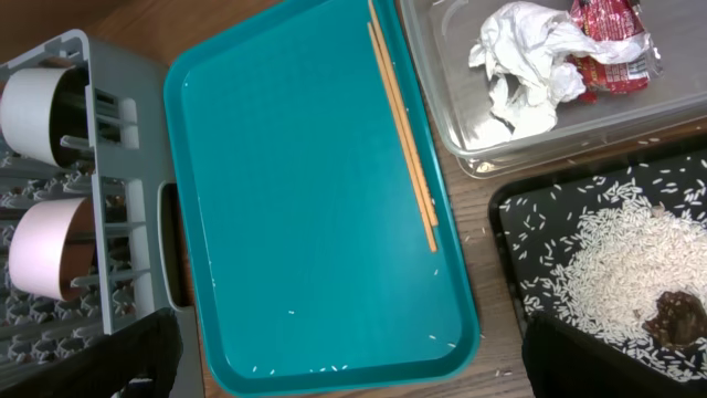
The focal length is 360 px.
Do I correct left or right to get aligned with the teal tray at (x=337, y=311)? Tell me briefly.
=> Should be left.
Along the approach direction, how far is the teal tray past the fingertips? Measure in metres. Tell me briefly.
=> Approximately 0.215 m.
